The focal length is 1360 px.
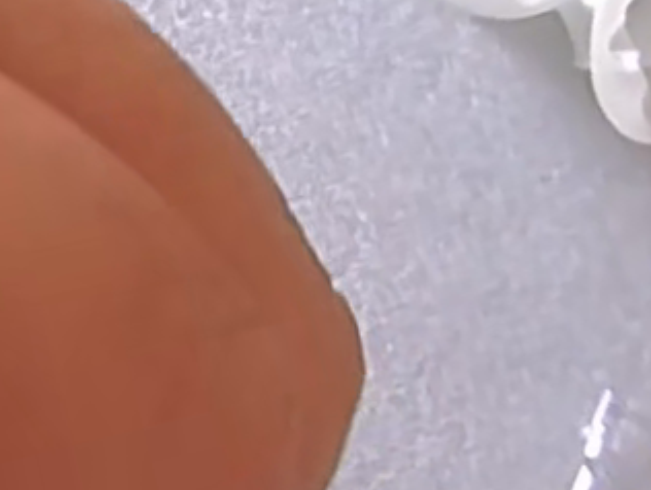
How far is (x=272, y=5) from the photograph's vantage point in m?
0.22

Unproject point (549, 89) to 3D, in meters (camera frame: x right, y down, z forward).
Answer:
(0.035, -0.025, 0.218)

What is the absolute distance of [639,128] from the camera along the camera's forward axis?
21.0 cm

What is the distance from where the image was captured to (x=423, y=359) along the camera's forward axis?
20.5cm

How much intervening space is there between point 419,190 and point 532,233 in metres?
0.02

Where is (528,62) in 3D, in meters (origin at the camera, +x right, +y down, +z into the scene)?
(0.033, -0.029, 0.220)

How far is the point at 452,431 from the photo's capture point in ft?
0.66

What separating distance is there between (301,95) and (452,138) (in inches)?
0.97

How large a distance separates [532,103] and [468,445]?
55 millimetres

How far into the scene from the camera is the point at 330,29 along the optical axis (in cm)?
21.8

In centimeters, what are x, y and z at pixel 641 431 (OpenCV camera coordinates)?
(4.6, 2.7, 20.3)

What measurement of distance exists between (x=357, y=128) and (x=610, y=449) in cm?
6.2

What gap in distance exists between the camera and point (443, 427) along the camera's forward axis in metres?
0.20

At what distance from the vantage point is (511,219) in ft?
0.69

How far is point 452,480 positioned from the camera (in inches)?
7.86

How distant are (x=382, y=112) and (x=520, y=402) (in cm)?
5.0

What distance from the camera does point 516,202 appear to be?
0.21 meters
